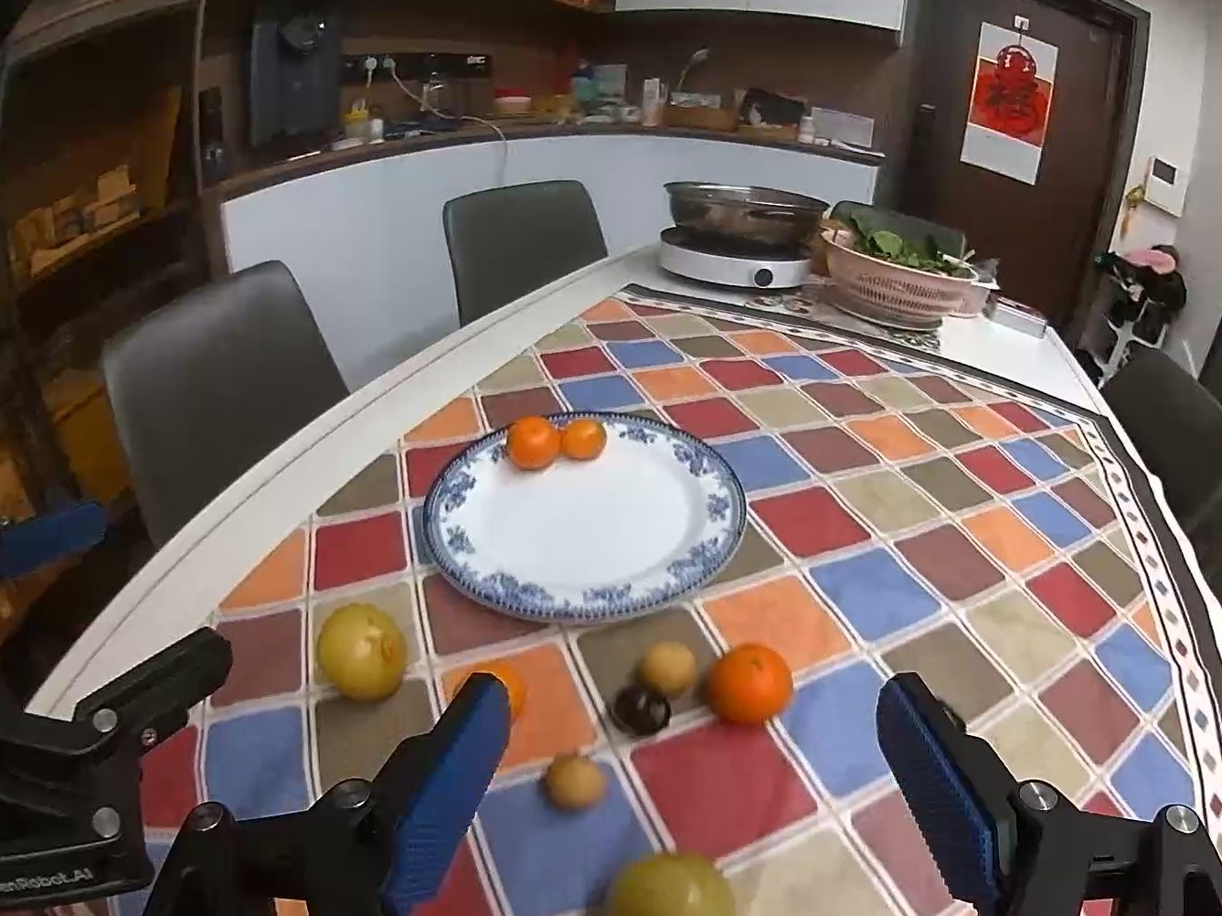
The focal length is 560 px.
Scanning the image right to left, which of the dark fruit at column 641, row 709 or the yellow fruit at column 361, row 650 would the arm reach last?
Answer: the yellow fruit
Which of the yellow fruit at column 361, row 650 or the yellow-green fruit at column 670, row 905 sits with a smaller gap to the image's lower border?
Answer: the yellow-green fruit
Which should you avoid if you want the larger object, the yellow fruit at column 361, row 650 or the blue-rimmed white plate at column 593, row 543?
Answer: the yellow fruit
Would 'it's to the left of the yellow-green fruit at column 670, row 905' be a correct hint for locating the yellow fruit at column 361, row 650 in this photo?
Answer: yes
If the items were listed from top to bottom as they appear in the image, would the yellow-green fruit at column 670, row 905 come after the yellow fruit at column 361, row 650?
Answer: yes
Which item needs only a narrow doorway for the arm to carry it through, the yellow-green fruit at column 670, row 905 or the blue-rimmed white plate at column 593, row 543?
Answer: the yellow-green fruit
